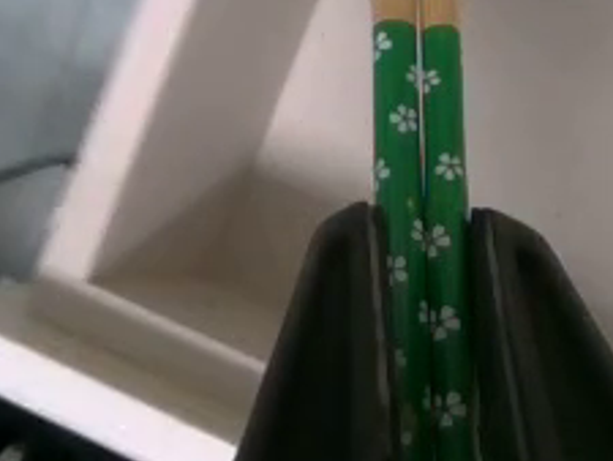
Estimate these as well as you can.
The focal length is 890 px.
Q1. Would you say the chopsticks @ (x=412, y=178) sits under 10 cm away from the camera? Reply YES or NO.
A1. NO

Q2. camera to the spot at (x=66, y=298) distance pls
Roughly is fine.
A2. 32 cm

Q3. What's the z-distance of the spot at (x=502, y=154) from the camera? Roughly is fine.
A3. 44 cm

Q4. I need to know which is nearer the camera, the spot at (x=12, y=325) or the spot at (x=568, y=75).
A4. the spot at (x=12, y=325)

Q5. Is the spot at (x=178, y=85) set back farther from the camera than the spot at (x=551, y=184)? Reply YES or NO.
A5. NO

Q6. Find the distance between the spot at (x=102, y=225) and the camera. Roughly is fine.
A6. 32 cm

Q7. distance the spot at (x=502, y=154) and the spot at (x=66, y=298)
Roughly is fine.
A7. 22 cm

